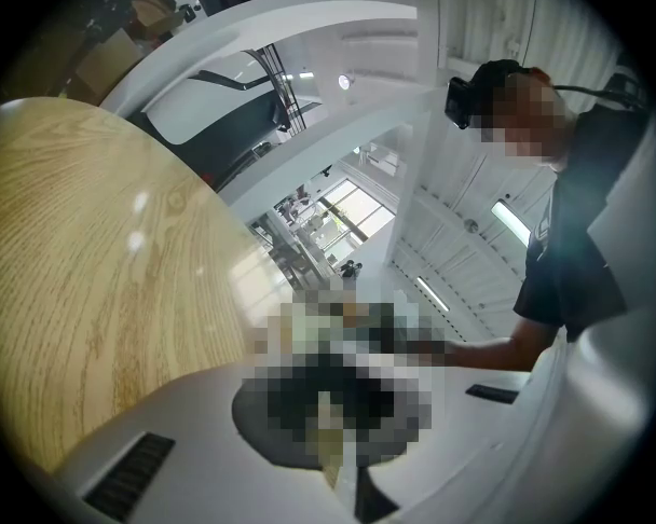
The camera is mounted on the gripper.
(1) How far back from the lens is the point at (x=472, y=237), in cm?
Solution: Estimated at 185.7 cm.
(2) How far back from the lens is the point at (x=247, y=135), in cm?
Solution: Estimated at 85.1 cm.
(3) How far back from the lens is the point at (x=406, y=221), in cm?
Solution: Estimated at 311.0 cm.
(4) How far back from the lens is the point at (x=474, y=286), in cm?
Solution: Estimated at 253.1 cm.
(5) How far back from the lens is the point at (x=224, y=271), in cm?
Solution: Estimated at 21.4 cm.
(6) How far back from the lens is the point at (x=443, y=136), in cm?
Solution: Estimated at 135.1 cm.
